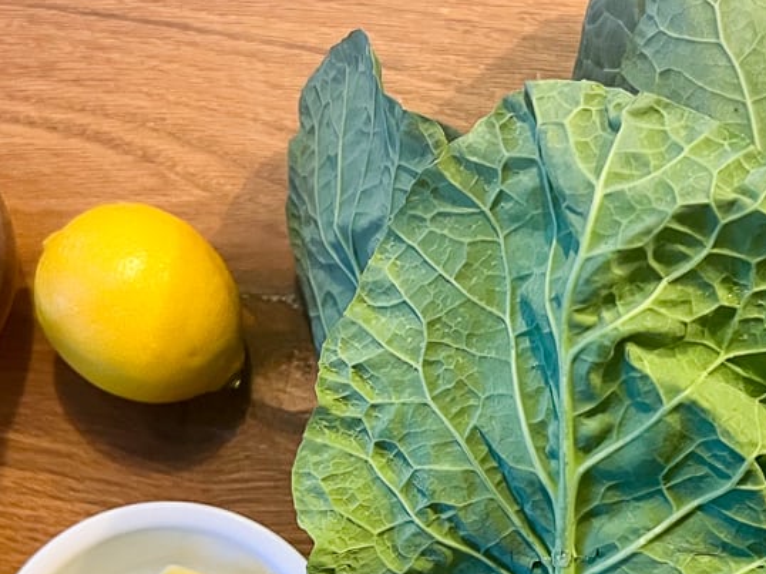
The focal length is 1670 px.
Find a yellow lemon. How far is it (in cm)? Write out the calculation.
Pixel: (140, 305)
Opposite edges: (47, 238), (237, 375)
Size in the image = sqrt((237 - 47)^2 + (375 - 238)^2) = 234 px
Real size: about 7.2 cm
Depth = focal length * real size / size in the image = 1670 * 7.2 / 234 = 51.4 cm
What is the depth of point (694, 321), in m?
0.41
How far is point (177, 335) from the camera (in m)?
0.52
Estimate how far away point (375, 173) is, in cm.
48.3
